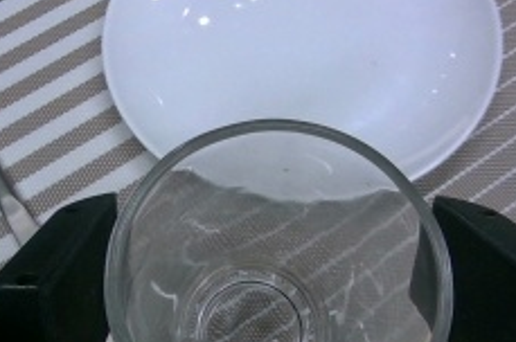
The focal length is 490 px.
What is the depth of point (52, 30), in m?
0.278
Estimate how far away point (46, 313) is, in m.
0.071
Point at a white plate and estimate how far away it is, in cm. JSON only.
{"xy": [339, 37], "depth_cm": 25.8}
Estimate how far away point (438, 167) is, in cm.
23.5
